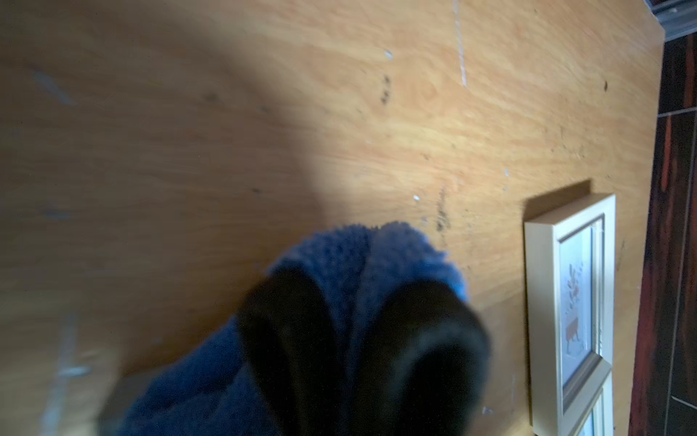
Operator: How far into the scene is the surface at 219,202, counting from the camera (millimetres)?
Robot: Depth: 91 mm.
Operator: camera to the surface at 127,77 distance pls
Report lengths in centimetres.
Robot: I'd estimate 7.5 cm.
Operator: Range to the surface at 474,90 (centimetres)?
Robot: 16.0 cm, roughly.
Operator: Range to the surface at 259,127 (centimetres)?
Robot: It's roughly 9.5 cm from the lens.
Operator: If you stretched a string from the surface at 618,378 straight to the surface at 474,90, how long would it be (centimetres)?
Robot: Around 54.9 cm, point to point.
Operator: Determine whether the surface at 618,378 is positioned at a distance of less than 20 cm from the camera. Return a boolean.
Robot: False
